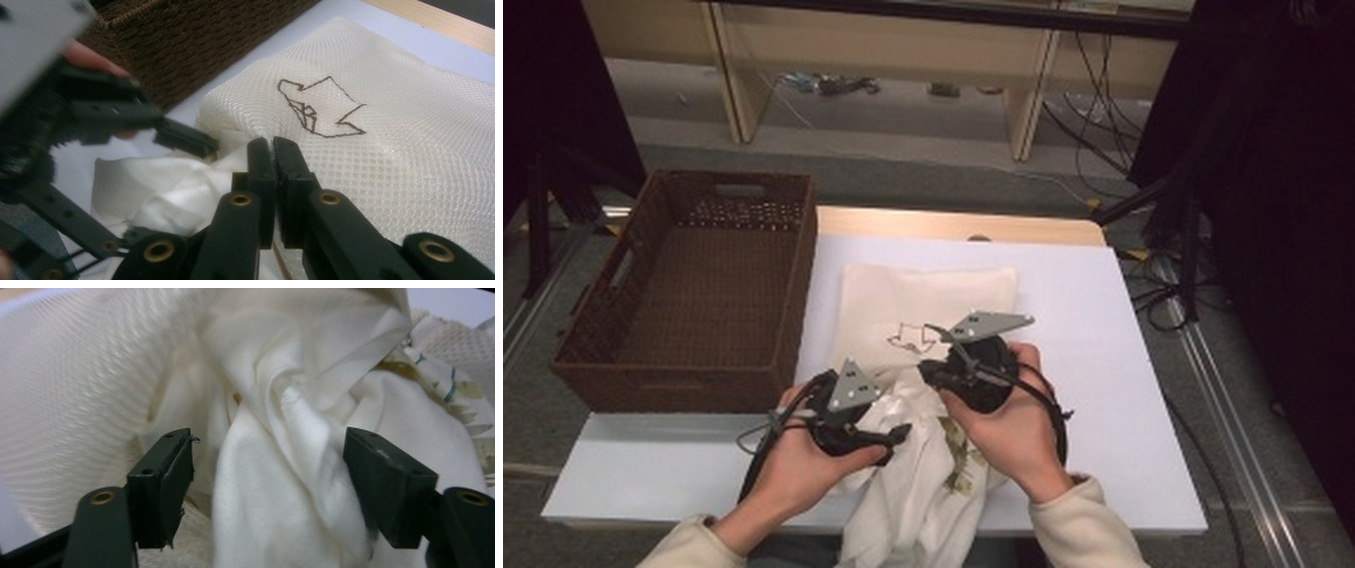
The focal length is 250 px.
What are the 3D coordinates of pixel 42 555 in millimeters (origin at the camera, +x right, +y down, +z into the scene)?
(-46, 29, 57)

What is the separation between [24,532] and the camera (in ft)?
0.528

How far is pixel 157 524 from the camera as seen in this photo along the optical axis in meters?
0.067

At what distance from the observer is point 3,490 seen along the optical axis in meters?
0.177

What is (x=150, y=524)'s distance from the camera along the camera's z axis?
0.067m

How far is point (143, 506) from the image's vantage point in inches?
2.65

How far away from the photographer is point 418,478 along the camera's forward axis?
2.49 inches

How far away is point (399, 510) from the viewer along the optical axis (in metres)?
0.065

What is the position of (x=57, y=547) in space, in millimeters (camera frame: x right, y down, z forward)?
(-43, 27, 57)

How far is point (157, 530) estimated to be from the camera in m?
0.066

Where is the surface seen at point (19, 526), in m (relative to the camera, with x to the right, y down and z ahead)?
(-0.148, 0.064, 0.163)

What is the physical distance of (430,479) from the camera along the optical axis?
2.50 inches
